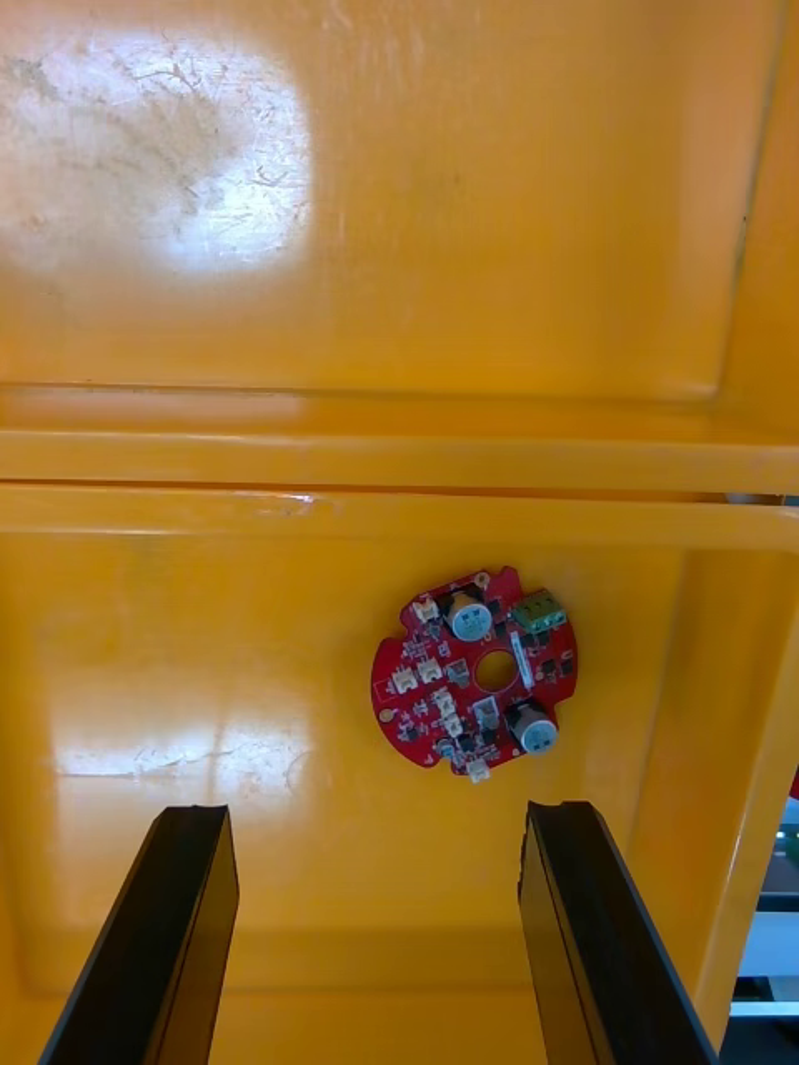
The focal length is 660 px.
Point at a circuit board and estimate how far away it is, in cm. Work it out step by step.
Location: (428, 693)
Edges: (377, 719), (573, 632)
Size in the image = √((573 − 377)² + (719 − 632)²) = 214 px
Real size ≈ 9.1 cm
Depth = focal length × real size / size in the image = 660 × 9.1 / 214 = 28.1 cm
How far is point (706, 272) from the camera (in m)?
0.239
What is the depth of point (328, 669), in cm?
28.1
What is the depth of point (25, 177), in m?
0.220
